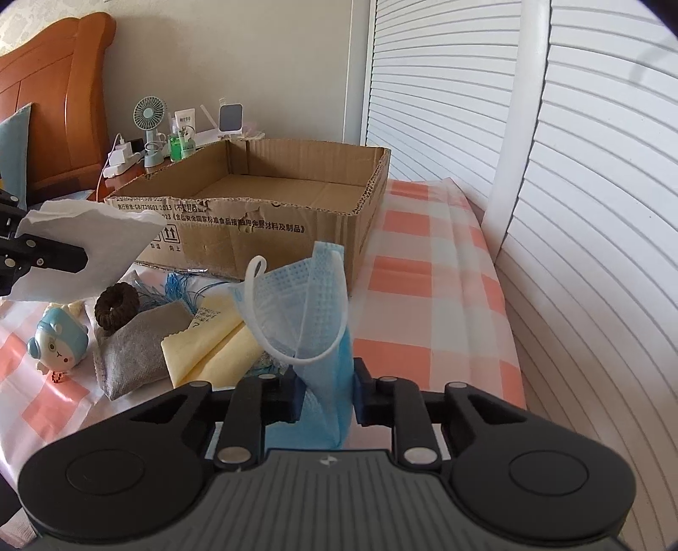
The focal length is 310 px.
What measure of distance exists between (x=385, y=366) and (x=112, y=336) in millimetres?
196

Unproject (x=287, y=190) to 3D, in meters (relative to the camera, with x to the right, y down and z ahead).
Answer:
(-0.054, -0.137, 0.414)

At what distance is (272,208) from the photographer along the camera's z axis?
216 mm

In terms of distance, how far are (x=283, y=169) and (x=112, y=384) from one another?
375mm

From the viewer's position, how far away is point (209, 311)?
0.221 metres

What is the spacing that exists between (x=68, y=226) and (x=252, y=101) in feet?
3.166

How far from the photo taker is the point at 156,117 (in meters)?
0.697

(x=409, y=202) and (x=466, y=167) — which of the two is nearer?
(x=409, y=202)

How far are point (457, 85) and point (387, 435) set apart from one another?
1.822ft

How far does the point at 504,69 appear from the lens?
312 millimetres

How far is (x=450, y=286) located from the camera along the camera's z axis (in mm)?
271

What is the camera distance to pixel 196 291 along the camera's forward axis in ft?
0.860

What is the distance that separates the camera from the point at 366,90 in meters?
0.885

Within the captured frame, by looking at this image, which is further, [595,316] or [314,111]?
[314,111]

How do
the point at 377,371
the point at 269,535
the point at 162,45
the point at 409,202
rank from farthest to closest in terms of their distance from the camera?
the point at 162,45, the point at 409,202, the point at 377,371, the point at 269,535

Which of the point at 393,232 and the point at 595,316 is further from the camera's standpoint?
the point at 393,232

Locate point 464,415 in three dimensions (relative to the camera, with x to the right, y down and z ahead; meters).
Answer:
(0.034, 0.031, 0.070)

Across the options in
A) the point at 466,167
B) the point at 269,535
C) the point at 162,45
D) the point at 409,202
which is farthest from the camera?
the point at 162,45

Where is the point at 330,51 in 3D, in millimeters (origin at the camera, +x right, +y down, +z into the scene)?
(11, -787, 819)

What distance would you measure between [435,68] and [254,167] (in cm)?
41.3

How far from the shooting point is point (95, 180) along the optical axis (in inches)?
28.02

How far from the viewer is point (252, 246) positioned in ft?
0.789

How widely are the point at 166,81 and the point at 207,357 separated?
1.049 meters
